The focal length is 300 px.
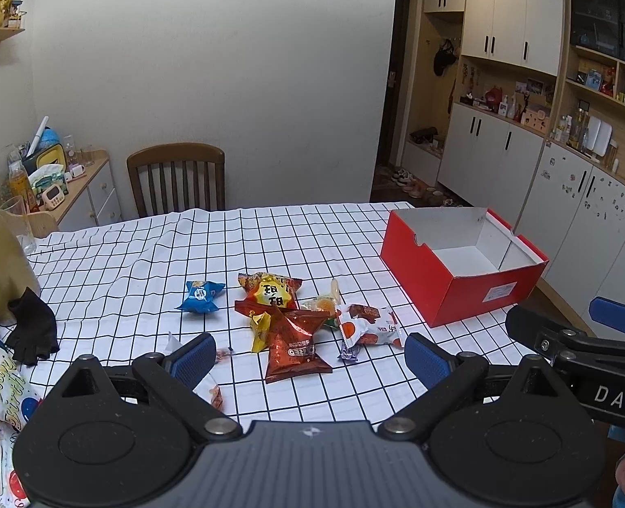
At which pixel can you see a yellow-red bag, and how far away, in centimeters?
(271, 292), 42.3 centimeters

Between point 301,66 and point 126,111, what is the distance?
2.493 feet

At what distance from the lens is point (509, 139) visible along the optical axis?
1.780 metres

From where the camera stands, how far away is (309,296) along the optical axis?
1.658ft

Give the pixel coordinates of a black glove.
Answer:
(31,326)

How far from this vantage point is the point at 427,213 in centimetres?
58.6

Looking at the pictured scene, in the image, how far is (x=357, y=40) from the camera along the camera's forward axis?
1.109 m

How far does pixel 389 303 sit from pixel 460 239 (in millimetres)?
290

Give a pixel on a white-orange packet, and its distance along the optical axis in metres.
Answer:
[365,328], 0.404 metres

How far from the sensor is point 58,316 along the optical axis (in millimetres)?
396

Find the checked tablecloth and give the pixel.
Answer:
(151,252)

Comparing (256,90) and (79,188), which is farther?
(256,90)

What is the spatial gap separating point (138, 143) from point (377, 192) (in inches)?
85.67

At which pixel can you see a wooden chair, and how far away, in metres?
(176, 177), 1.213 metres

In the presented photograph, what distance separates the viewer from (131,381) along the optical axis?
79mm

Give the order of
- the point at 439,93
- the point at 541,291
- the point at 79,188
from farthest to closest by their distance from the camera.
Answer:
the point at 439,93 → the point at 541,291 → the point at 79,188

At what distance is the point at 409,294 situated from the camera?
0.517 metres

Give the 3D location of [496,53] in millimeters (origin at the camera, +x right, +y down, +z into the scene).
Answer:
(1399, -1534, 1622)

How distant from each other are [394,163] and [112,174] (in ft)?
9.348

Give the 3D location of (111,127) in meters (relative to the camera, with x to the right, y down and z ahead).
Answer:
(-0.837, -0.537, 0.993)

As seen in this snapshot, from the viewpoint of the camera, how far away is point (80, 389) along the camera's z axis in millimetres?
67

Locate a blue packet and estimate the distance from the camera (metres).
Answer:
(201, 296), 0.429 metres
